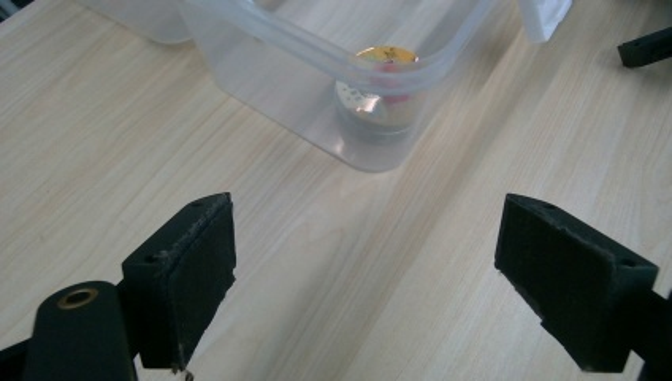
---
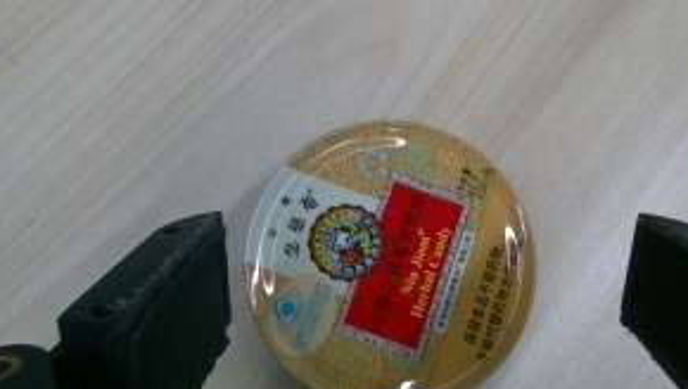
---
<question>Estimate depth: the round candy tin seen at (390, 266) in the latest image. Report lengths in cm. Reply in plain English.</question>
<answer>Along the camera's viewing axis, the round candy tin seen at (390, 266) in the latest image is 12.1 centimeters out.</answer>
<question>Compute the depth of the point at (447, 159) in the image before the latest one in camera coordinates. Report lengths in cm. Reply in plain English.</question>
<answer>The distance between the lens and the point at (447, 159) in the image before the latest one is 24.5 centimeters.</answer>
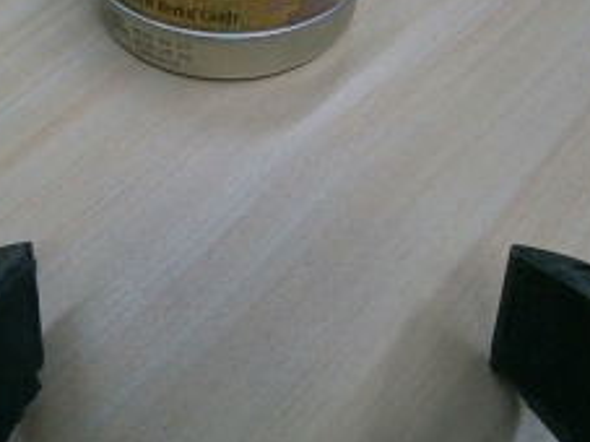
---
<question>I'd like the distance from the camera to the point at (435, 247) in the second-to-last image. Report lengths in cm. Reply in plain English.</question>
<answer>Relative to the camera, the point at (435, 247) in the second-to-last image sits at a depth of 12.2 centimeters.</answer>
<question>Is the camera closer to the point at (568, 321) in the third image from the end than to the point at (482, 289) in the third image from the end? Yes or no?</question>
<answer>yes</answer>
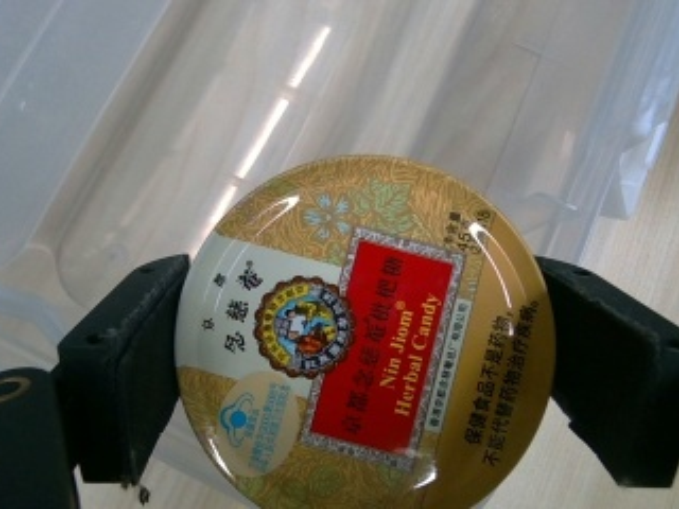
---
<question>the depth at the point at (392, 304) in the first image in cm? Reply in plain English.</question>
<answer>The camera sees the point at (392, 304) in the first image at a depth of 20.6 centimeters.</answer>
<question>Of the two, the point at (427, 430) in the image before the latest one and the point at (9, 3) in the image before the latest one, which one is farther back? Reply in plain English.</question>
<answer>Of the two, the point at (427, 430) in the image before the latest one and the point at (9, 3) in the image before the latest one, the farther is the point at (9, 3) in the image before the latest one.</answer>
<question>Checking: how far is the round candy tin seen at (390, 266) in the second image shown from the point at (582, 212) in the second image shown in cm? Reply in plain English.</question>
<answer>The straight-line distance between the round candy tin seen at (390, 266) in the second image shown and the point at (582, 212) in the second image shown is 6.6 centimeters.</answer>
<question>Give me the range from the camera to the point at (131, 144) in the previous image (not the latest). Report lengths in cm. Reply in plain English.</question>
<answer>The point at (131, 144) in the previous image (not the latest) lies at roughly 12.3 centimeters from the camera.</answer>
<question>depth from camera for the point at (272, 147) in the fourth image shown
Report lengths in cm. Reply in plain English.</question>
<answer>The point at (272, 147) in the fourth image shown is at a depth of 22.8 centimeters.</answer>
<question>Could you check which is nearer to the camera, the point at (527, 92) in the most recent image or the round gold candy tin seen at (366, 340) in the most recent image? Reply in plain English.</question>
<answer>Of the two, the point at (527, 92) in the most recent image and the round gold candy tin seen at (366, 340) in the most recent image, the one nearest the camera is the round gold candy tin seen at (366, 340) in the most recent image.</answer>
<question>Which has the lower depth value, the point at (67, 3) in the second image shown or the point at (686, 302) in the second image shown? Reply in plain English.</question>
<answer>Of the point at (67, 3) in the second image shown and the point at (686, 302) in the second image shown, the one in front from the camera's view is the point at (686, 302) in the second image shown.</answer>
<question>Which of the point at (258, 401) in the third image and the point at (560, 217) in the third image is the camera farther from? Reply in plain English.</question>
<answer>Of the point at (258, 401) in the third image and the point at (560, 217) in the third image, the one sitting further away is the point at (560, 217) in the third image.</answer>
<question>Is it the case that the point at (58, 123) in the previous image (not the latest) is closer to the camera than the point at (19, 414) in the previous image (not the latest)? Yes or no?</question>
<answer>no</answer>
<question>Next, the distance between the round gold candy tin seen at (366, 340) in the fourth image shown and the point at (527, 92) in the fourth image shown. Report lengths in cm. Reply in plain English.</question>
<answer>Measured point to point, the round gold candy tin seen at (366, 340) in the fourth image shown and the point at (527, 92) in the fourth image shown are 21.1 centimeters apart.</answer>
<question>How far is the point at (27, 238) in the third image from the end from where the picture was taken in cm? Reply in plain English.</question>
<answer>Measured from the camera, the point at (27, 238) in the third image from the end is 14.9 centimeters away.</answer>
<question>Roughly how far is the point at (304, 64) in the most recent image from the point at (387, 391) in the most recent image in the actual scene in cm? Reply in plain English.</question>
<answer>The estimated distance from the point at (387, 391) in the most recent image to the point at (304, 64) in the most recent image is 20.0 centimeters.</answer>
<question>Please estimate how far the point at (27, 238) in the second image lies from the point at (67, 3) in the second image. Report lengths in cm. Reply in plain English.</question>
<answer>The real-world distance between the point at (27, 238) in the second image and the point at (67, 3) in the second image is approximately 7.3 centimeters.</answer>
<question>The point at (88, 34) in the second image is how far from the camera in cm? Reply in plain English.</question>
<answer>The range from the camera to the point at (88, 34) in the second image is 16.3 centimeters.</answer>
